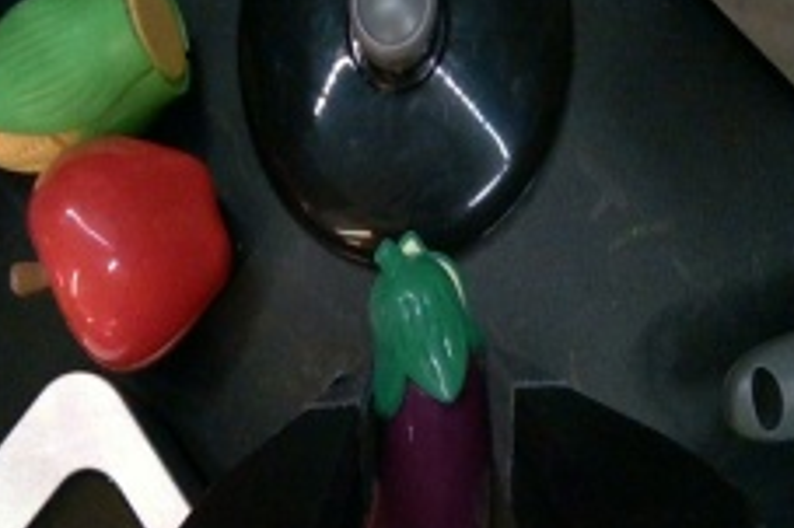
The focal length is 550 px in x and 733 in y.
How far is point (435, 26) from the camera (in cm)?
16.8
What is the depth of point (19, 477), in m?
0.17
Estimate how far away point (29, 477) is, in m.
0.17
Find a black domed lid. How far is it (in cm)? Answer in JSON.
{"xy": [403, 54], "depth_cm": 16.6}
